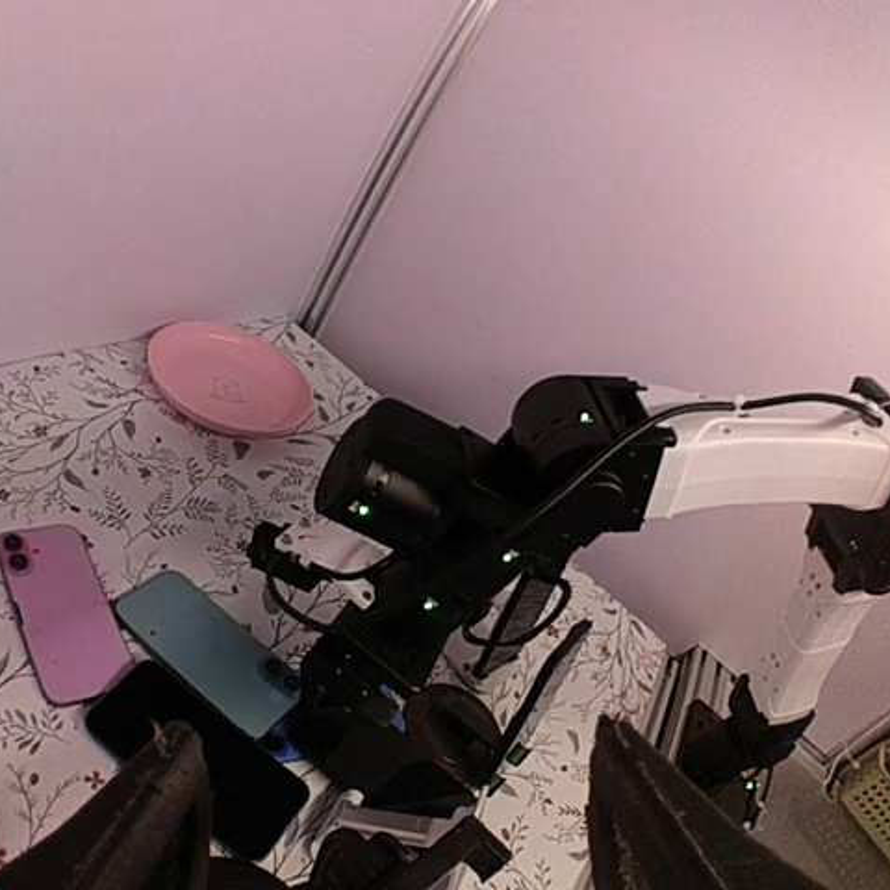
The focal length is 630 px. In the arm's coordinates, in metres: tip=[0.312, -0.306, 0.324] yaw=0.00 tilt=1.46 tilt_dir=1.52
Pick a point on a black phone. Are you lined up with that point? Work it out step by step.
Black phone: pixel (260, 796)
Going straight down, the gripper lands: below the image
Error right in the image ≈ 0.059 m
Error up in the image ≈ 0.126 m
Image right, in the arm's axes = (cos(yaw), sin(yaw)) = (cos(0.00), sin(0.00)) = (1.000, 0.000)
Image up, in the arm's axes = (-sin(yaw), cos(yaw)) = (0.000, 1.000)
Move = error right × image right + error up × image up = 0.059 × (1.000, 0.000) + 0.126 × (0.000, 1.000) = (0.059, 0.126) m
New position = tip + move = (0.312, -0.306) + (0.059, 0.126) = (0.371, -0.180) m
Length of the move = √(0.059² + 0.126²) = 0.139 m
Lined up (within 0.02 m)? 0.139 ≥ 0.02, so no
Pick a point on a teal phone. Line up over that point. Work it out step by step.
Teal phone: pixel (177, 622)
Going straight down, the gripper lands: below the image
Error right in the image ≈ -0.026 m
Error up in the image ≈ 0.241 m
Image right, in the arm's axes = (cos(yaw), sin(yaw)) = (cos(0.00), sin(0.00)) = (1.000, 0.000)
Image up, in the arm's axes = (-sin(yaw), cos(yaw)) = (0.000, 1.000)
Move = error right × image right + error up × image up = -0.026 × (1.000, 0.000) + 0.241 × (0.000, 1.000) = (-0.026, 0.241) m
New position = tip + move = (0.312, -0.306) + (-0.026, 0.241) = (0.286, -0.065) m
Length of the move = √((-0.026)² + 0.241²) = 0.242 m
Lined up already (within 0.02 m)? 0.242 ≥ 0.02, so no
